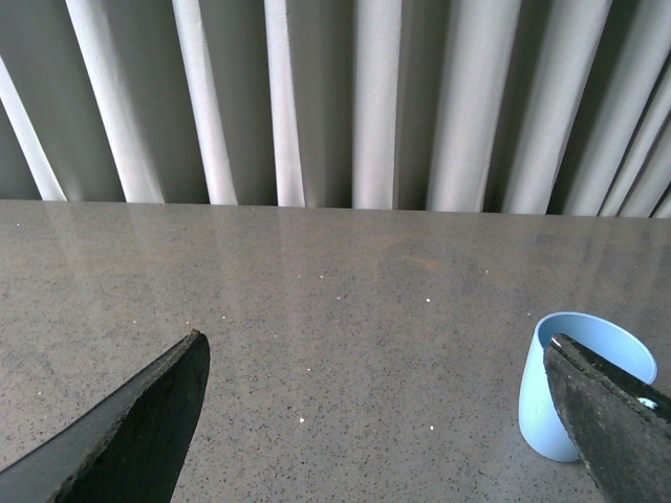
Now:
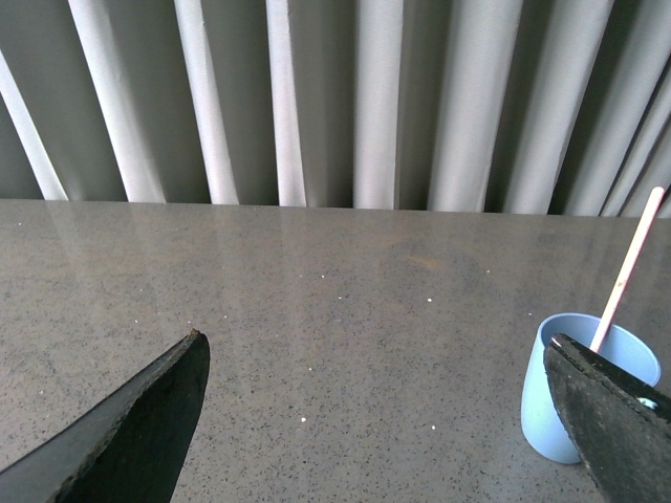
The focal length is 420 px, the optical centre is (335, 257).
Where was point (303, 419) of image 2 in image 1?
[301, 420]
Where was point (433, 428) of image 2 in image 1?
[431, 428]
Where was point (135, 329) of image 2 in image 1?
[134, 330]
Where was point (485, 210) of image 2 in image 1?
[484, 210]
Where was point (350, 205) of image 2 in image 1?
[349, 206]
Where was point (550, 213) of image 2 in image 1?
[549, 213]
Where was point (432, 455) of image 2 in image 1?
[430, 455]
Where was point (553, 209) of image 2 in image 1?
[551, 208]
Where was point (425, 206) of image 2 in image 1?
[423, 207]
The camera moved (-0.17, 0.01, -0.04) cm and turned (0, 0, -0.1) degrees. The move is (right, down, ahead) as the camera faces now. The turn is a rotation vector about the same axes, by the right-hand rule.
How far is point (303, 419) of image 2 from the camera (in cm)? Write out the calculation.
Match in image 1: (301, 420)
Lens distortion: small
Corrected for the turn = (301, 420) rotated by (0, 0, 0.1) degrees = (301, 420)
Parallax in x = 301 − 303 = -2 px, too small to triangulate
Depth by eye ≈ 36.6 cm
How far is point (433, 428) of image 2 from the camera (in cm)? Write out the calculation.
Match in image 1: (431, 428)
Lens distortion: small
Corrected for the turn = (431, 428) rotated by (0, 0, 0.1) degrees = (431, 428)
Parallax in x = 431 − 433 = -2 px, too small to triangulate
Depth by eye ≈ 36.0 cm
